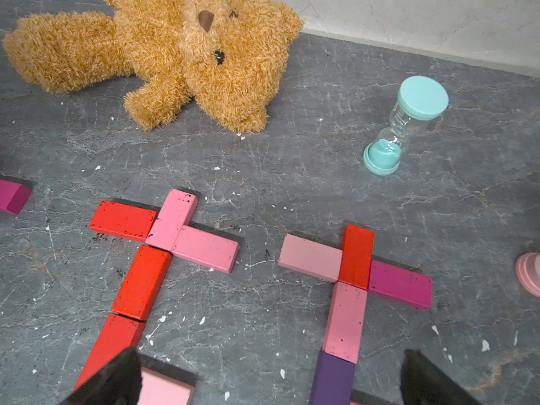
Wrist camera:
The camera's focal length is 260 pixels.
[INFO] finger alignment to the purple block (cm): right by 4.5, down by 13.5
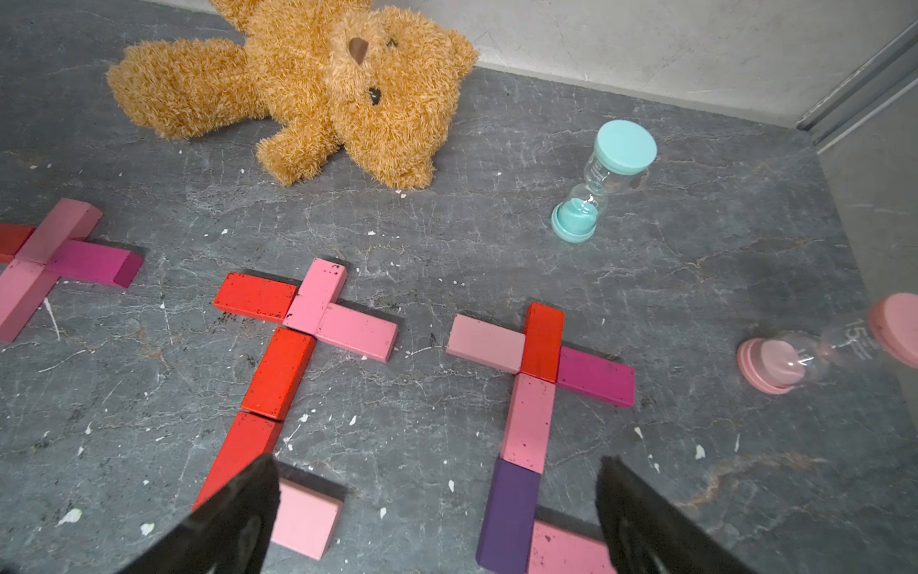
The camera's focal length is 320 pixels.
[INFO] finger alignment to the purple block (cm): right by 4.6, down by 13.6
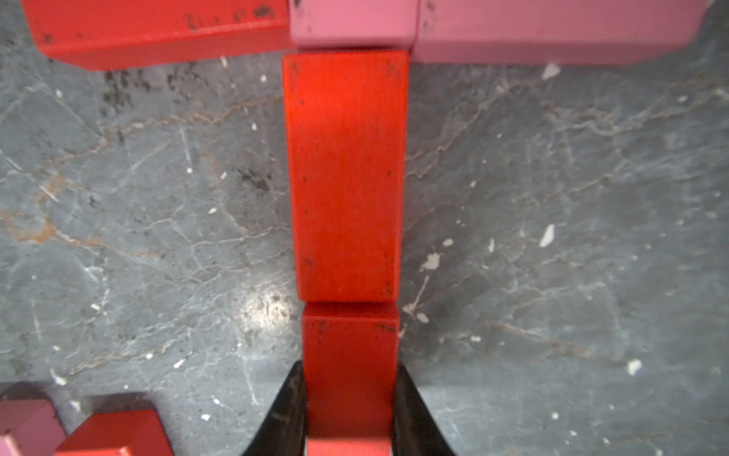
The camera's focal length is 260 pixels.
[INFO] finger alignment to the red-and-pink crossbar (cm): right by 0.0, up by 10.1
